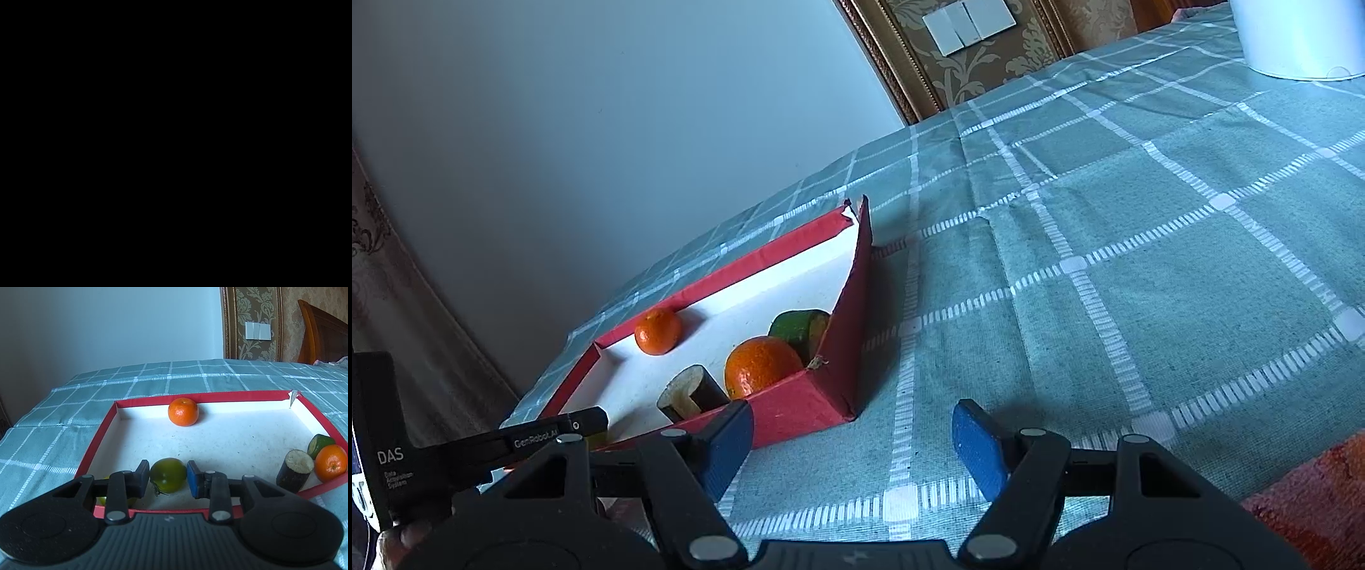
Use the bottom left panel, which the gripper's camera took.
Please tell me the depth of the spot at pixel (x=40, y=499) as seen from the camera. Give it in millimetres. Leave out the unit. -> 58
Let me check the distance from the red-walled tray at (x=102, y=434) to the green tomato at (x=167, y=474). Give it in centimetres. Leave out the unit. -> 11.9
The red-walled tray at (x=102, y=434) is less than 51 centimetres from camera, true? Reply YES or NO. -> YES.
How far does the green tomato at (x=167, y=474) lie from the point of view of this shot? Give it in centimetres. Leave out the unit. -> 14.6
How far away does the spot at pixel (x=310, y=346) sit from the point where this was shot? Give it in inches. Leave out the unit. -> 31.2
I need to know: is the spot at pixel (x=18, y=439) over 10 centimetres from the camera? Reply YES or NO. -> YES.
